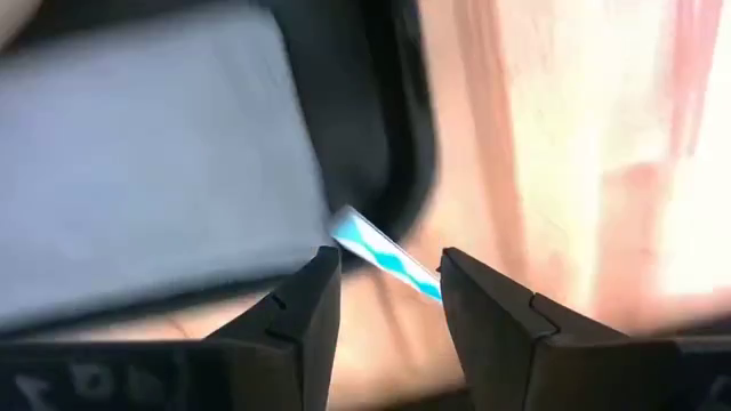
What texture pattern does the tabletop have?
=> Woodgrain
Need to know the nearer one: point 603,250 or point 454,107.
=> Going with point 454,107.
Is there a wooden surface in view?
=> Yes, a wooden surface is visible.
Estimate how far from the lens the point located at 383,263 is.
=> Close to 23.6 cm.
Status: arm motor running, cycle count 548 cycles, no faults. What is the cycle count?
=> 548 cycles
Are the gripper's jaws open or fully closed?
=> Open
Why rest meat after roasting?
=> Resting lets the juices redistribute so the meat stays moist when cut.
